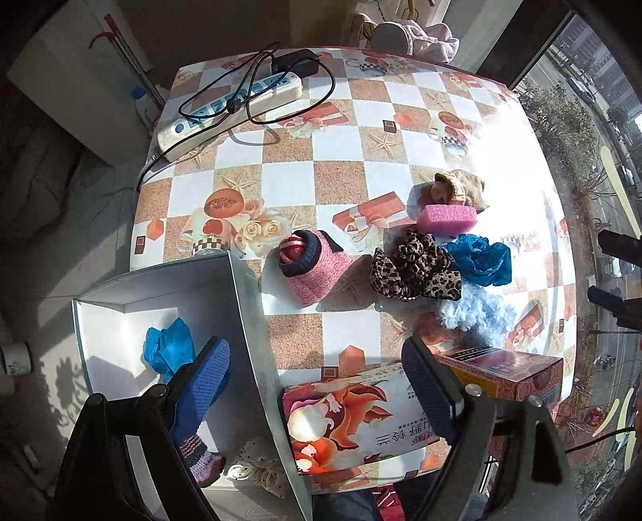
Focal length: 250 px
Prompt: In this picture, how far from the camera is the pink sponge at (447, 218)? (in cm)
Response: 24.2cm

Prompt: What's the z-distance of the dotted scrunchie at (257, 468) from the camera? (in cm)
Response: 20.6cm

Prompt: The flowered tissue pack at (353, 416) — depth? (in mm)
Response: 195mm

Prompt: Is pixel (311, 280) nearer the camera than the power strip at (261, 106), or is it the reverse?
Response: pixel (311, 280)

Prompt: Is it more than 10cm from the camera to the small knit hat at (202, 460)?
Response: yes

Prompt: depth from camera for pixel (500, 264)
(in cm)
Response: 21.1cm

